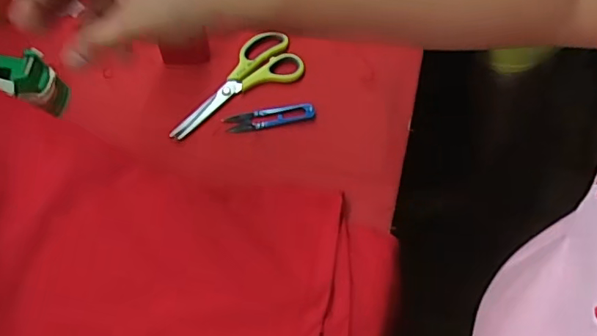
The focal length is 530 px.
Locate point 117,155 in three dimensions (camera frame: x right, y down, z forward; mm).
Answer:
(-192, -14, 568)

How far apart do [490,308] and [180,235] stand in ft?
0.94

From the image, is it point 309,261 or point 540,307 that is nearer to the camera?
point 540,307

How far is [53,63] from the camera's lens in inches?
23.06

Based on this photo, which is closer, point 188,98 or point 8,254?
point 8,254

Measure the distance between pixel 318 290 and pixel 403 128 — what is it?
8.69 inches

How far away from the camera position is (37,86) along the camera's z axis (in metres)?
0.57

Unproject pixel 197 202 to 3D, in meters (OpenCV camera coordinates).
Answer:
(-0.103, 0.036, 0.547)

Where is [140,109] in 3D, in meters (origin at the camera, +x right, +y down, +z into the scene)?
(-0.177, -0.065, 0.599)

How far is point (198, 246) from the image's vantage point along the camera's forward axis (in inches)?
20.19

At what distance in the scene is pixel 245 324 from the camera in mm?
473

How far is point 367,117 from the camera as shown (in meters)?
0.63

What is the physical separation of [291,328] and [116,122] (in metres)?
0.30

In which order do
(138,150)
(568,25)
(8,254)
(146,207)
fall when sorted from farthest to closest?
(138,150) → (146,207) → (8,254) → (568,25)

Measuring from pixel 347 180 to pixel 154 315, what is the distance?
9.59 inches

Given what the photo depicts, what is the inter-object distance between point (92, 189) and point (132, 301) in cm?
12.9

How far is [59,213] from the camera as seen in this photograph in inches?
19.76

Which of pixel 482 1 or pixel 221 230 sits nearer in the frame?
pixel 482 1

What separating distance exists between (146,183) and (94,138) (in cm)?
7.7

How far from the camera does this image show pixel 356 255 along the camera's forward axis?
53.3 cm

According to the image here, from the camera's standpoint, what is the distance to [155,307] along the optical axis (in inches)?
18.21

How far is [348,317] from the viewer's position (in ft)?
1.61

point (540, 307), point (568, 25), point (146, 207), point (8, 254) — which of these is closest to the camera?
point (540, 307)
